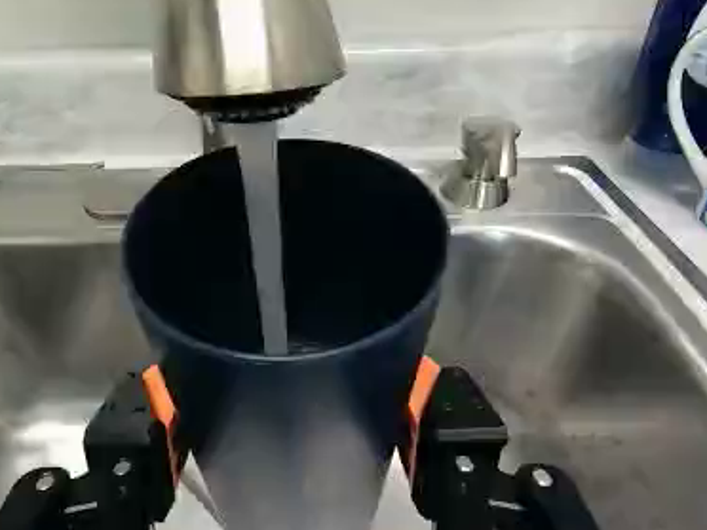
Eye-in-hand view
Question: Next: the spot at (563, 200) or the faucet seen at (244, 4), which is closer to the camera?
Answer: the faucet seen at (244, 4)

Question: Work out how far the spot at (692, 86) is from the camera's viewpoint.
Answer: 14 in

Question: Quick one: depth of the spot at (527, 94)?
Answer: 17 in

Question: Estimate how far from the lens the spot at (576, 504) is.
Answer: 5 in

